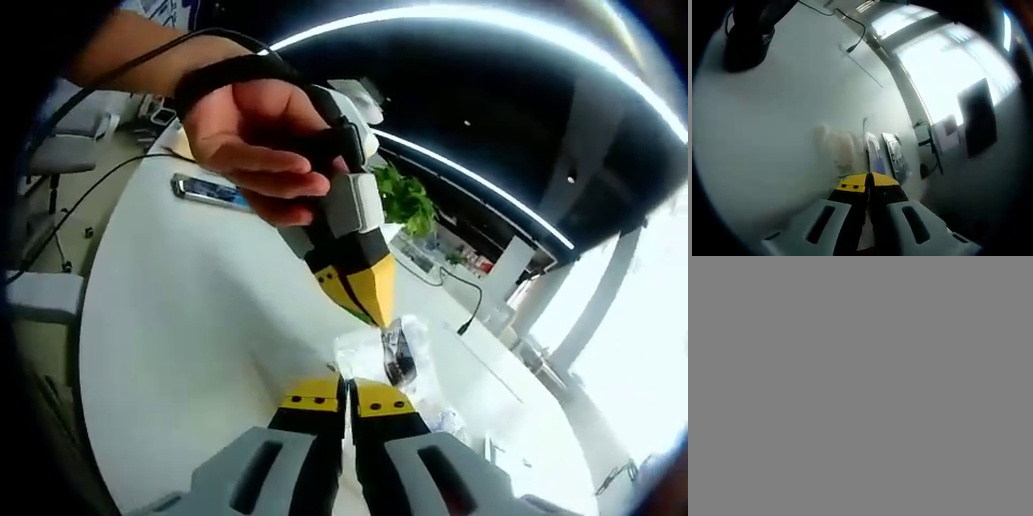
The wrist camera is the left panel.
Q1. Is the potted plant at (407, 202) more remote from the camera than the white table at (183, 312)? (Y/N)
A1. Y

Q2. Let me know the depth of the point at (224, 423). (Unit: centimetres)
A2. Around 7.8 cm.

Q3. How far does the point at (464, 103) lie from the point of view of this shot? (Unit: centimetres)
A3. Looks like 211.2 cm.

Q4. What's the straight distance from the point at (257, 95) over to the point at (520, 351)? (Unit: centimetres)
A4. It comes to 272.7 cm.

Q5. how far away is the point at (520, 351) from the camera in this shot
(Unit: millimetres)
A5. 1852 mm, roughly.

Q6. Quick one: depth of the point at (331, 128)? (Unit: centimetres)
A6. It's about 12.0 cm away.

